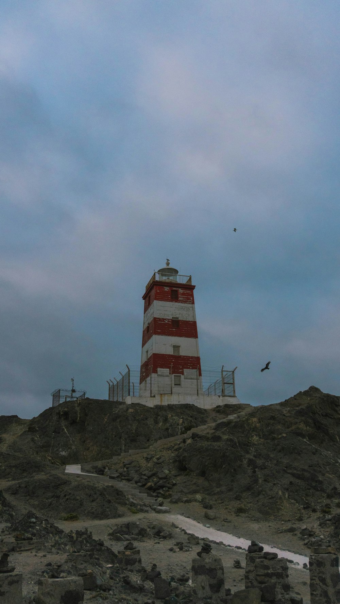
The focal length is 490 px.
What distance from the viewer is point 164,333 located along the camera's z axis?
41.4m

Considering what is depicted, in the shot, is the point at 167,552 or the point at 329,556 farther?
the point at 167,552

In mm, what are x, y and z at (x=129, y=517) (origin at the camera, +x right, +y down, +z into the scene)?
(-1600, 8475, 19219)

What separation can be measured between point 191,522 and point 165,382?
19773mm

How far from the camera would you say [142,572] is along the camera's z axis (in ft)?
38.1

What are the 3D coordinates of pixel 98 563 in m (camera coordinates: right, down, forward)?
(-1.64, 5.97, 11.13)

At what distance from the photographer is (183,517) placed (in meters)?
20.5

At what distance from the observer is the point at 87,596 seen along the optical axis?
915 cm

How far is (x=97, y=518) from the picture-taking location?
1895 centimetres

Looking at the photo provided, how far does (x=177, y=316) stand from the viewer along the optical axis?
42656mm

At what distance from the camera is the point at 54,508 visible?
65.0 feet

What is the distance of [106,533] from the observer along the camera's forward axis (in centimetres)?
1653

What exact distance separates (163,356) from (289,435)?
14720mm

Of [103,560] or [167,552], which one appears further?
[167,552]

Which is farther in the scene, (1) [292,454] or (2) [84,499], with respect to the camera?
(1) [292,454]

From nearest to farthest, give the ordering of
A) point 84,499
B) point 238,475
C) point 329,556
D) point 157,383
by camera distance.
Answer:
point 329,556, point 84,499, point 238,475, point 157,383

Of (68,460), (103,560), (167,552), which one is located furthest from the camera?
(68,460)

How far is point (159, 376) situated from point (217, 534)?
70.8 ft

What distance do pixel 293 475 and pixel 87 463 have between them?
13.5 meters

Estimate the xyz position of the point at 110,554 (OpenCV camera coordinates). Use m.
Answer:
(-1.53, 6.50, 12.54)

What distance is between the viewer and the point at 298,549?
54.0 ft

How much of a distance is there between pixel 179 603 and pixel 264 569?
2253 millimetres

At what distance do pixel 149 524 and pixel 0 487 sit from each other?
8258 millimetres
